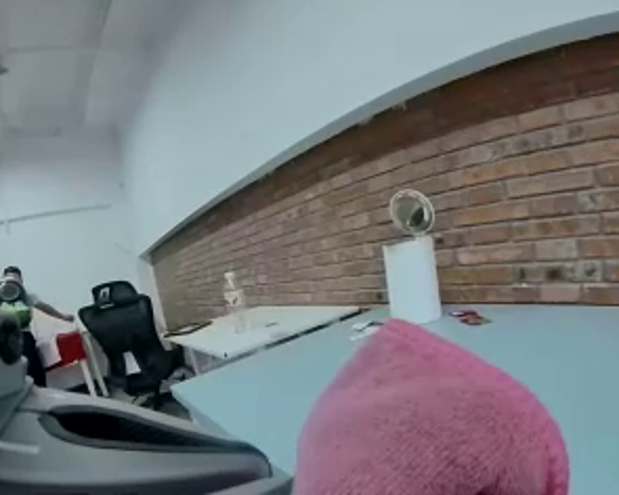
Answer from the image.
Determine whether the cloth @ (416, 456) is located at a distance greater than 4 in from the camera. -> no
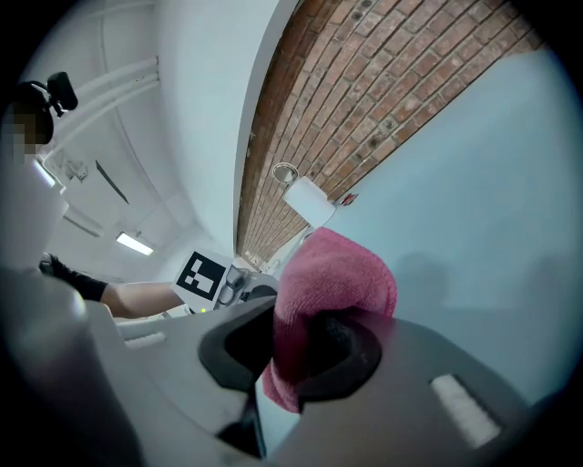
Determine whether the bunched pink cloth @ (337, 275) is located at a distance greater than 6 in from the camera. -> no
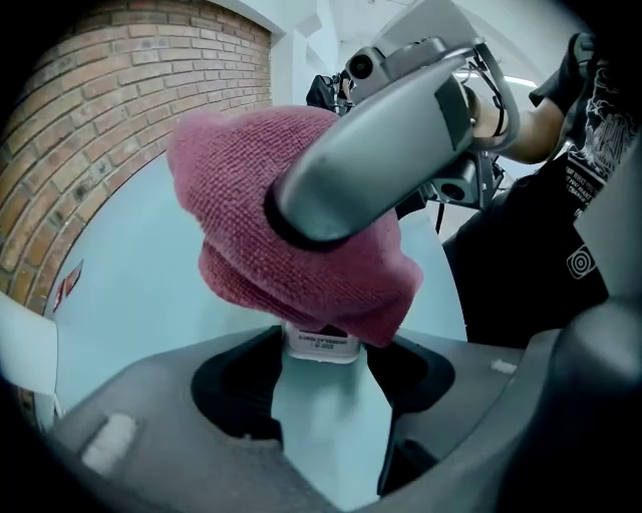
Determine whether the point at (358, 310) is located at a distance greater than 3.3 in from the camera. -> no
